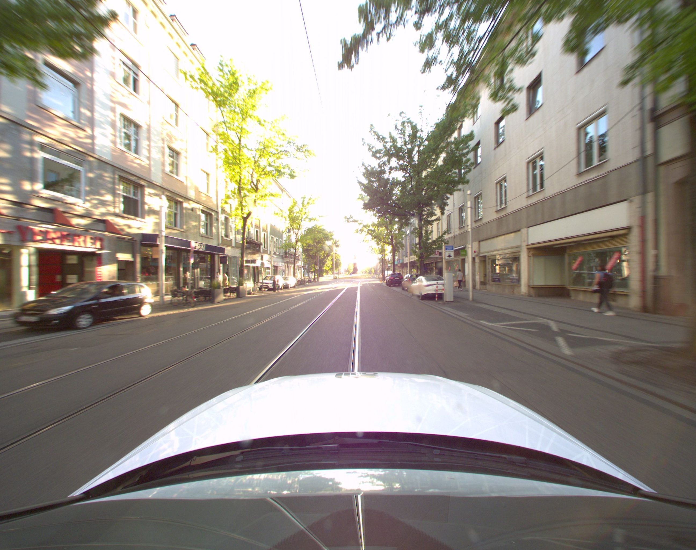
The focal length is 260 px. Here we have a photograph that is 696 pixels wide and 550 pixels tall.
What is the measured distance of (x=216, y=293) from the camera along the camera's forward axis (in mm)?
15947

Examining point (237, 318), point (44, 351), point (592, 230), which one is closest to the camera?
point (44, 351)

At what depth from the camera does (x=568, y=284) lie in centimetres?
1379

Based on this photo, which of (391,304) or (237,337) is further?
(391,304)

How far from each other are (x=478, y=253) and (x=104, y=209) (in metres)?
24.0

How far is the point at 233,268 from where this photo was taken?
2863 centimetres

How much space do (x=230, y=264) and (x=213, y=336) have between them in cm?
2471

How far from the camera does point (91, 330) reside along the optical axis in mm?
8052

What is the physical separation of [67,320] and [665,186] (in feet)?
60.8

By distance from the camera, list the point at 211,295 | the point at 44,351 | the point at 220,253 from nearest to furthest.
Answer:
the point at 44,351 < the point at 211,295 < the point at 220,253

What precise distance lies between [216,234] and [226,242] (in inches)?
83.1

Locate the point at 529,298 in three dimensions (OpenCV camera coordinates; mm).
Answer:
(9177, 1273, 13547)

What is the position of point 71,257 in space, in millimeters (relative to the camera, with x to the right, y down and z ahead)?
(-14784, -824, 13665)

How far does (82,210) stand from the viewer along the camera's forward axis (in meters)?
12.9

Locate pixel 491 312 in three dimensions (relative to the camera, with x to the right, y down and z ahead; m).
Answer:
(5.41, 1.50, 10.15)

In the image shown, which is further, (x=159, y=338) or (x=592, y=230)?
(x=592, y=230)

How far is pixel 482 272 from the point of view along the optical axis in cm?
2116

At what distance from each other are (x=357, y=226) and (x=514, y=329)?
32960 mm

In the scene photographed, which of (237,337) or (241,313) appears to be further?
(241,313)

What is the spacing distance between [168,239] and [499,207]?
72.9 ft

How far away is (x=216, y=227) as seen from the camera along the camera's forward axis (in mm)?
25123

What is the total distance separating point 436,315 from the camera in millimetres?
9774

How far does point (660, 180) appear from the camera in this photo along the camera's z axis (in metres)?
8.02
